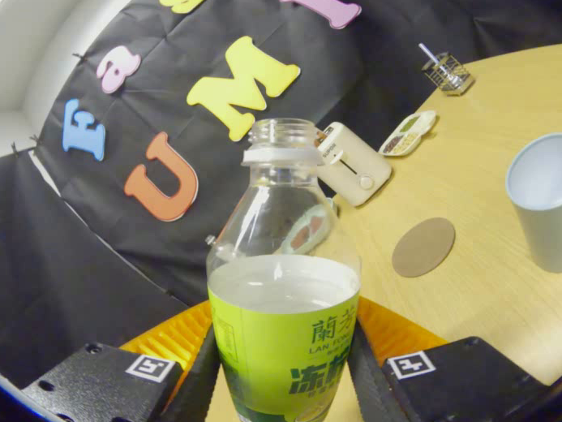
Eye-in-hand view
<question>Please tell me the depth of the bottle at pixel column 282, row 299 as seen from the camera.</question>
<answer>8.6 cm.</answer>
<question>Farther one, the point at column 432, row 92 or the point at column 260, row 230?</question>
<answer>The point at column 432, row 92.</answer>
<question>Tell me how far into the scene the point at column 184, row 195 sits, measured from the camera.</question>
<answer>93.4 cm.</answer>
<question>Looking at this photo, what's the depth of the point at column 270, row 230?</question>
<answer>9.5 cm.</answer>
